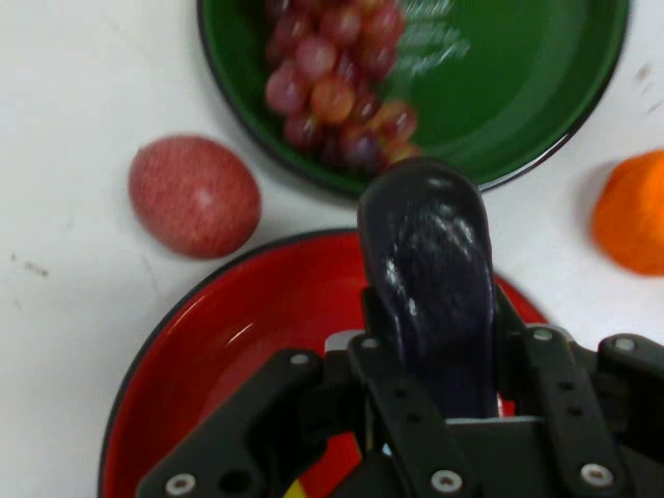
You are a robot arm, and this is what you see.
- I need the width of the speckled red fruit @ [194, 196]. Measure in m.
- Something like 0.060 m.
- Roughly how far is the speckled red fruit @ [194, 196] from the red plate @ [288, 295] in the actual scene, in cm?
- approx 7.4 cm
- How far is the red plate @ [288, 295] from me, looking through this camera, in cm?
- Roughly 32.5 cm from the viewpoint.
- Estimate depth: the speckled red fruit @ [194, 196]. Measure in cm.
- 28.4 cm, roughly.
